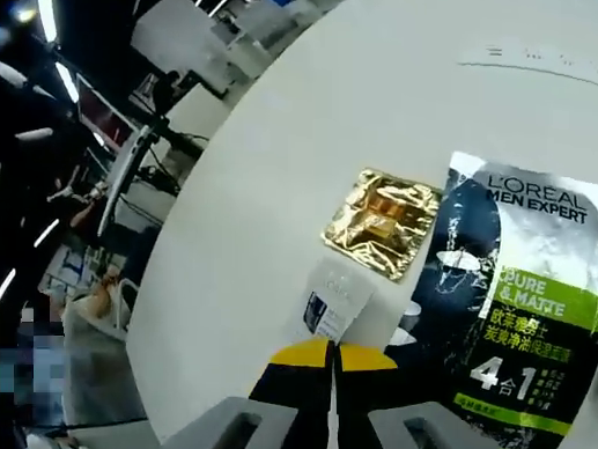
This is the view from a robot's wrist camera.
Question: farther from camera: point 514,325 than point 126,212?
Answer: no

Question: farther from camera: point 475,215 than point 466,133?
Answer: no

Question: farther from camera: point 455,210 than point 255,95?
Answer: no

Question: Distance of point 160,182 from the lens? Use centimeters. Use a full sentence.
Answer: Looking through the camera, point 160,182 is about 131.8 centimetres away.

